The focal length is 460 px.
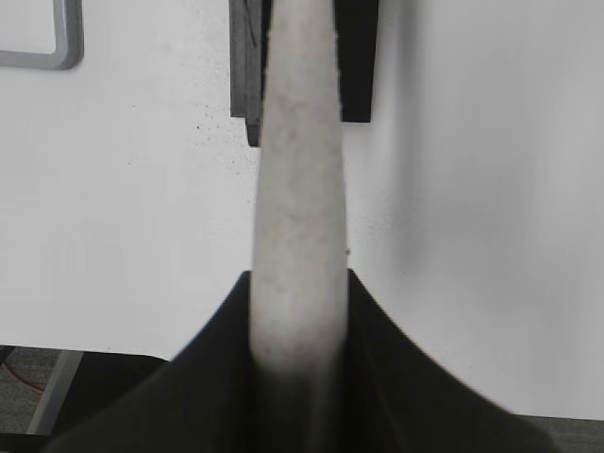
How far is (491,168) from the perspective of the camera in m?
0.27

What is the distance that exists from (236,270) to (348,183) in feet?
0.30

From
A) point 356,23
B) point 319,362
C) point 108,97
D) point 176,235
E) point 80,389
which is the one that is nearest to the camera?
point 319,362

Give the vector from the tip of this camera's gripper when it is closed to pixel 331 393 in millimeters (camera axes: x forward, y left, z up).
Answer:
(-45, -6, -5)

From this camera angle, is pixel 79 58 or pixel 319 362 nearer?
pixel 319 362

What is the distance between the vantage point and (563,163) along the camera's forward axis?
0.866ft

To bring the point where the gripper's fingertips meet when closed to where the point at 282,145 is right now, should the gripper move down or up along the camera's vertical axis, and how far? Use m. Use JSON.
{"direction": "up", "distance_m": 0.035}

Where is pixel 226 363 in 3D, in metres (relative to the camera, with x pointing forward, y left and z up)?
(0.077, 0.013, -0.026)

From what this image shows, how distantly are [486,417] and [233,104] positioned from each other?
0.23m

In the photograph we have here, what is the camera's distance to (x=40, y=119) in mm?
274

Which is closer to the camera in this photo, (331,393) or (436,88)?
(331,393)

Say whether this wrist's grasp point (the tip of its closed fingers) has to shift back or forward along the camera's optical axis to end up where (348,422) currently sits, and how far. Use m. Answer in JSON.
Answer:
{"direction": "back", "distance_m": 0.031}

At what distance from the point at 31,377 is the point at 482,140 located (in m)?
1.36

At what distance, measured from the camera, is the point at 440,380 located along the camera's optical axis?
2.83 inches

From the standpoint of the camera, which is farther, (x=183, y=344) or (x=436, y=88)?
(x=183, y=344)

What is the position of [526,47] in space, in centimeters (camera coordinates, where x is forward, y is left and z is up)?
(24.8, -11.8, 8.6)

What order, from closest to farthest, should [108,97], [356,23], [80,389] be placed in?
[356,23] < [108,97] < [80,389]

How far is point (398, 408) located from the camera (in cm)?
6.4

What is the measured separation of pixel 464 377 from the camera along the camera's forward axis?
1.007 feet

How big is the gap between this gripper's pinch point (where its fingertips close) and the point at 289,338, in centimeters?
4.9

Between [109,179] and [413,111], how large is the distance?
185mm

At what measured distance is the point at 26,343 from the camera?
31.7cm

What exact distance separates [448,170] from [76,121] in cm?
21.8

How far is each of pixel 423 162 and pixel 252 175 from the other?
100 millimetres

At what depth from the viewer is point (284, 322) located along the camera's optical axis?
73mm

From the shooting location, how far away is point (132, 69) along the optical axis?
263 millimetres

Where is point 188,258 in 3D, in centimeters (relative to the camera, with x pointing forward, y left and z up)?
(29.3, 7.3, -3.1)
